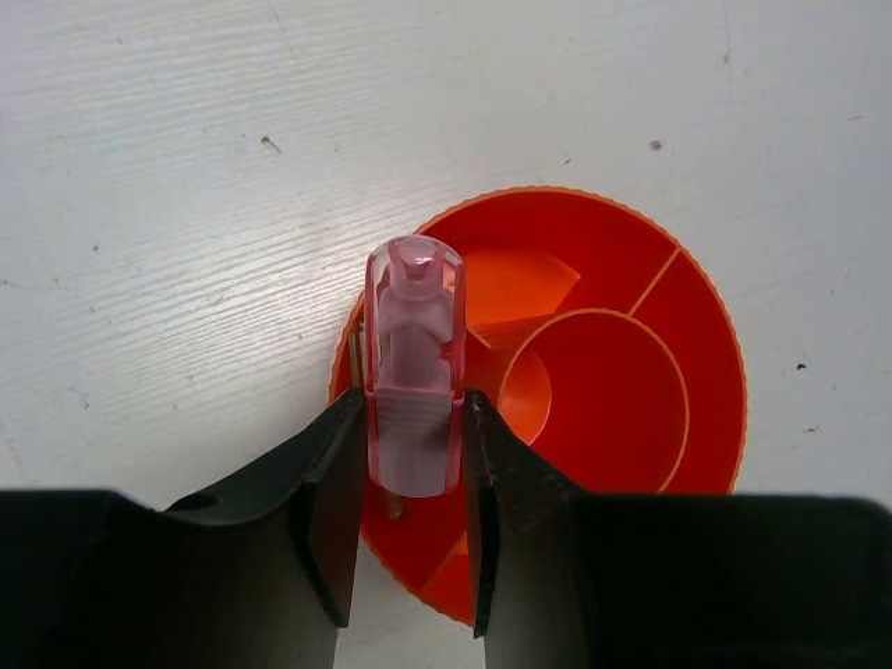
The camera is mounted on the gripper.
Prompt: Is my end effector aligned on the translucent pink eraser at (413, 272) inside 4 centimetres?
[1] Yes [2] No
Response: 1

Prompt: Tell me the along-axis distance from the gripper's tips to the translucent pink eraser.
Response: 2 centimetres

